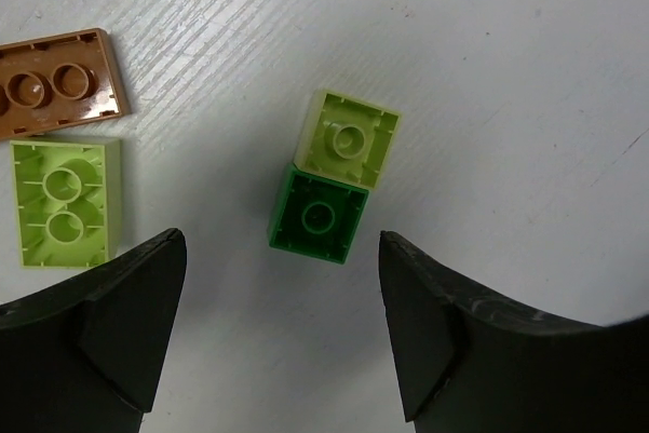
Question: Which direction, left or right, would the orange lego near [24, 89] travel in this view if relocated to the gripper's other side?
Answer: Right

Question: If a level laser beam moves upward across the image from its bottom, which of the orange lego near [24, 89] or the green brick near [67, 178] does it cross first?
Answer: The green brick

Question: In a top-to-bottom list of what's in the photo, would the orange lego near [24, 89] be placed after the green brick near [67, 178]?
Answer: No

